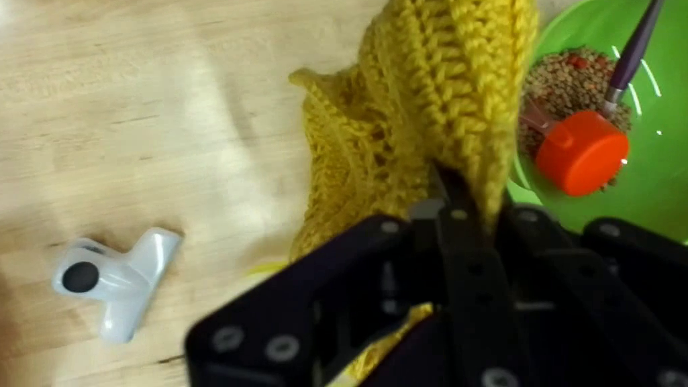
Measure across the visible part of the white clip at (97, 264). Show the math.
True size ≈ 7.0 cm
Edge pixels: (64, 248), (154, 293)
Size in the image = √((154 - 64)² + (293 - 248)²) = 101 px
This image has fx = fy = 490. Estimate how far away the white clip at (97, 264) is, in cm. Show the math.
Depth = focal length · true size / size in the image = 490 · 7.0 / 101 = 34.0 cm
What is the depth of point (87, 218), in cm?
37.3
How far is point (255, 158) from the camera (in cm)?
38.8
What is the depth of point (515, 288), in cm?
12.5
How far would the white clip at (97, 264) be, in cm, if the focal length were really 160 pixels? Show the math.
Depth = focal length · true size / size in the image = 160 · 7.0 / 101 = 11.1 cm
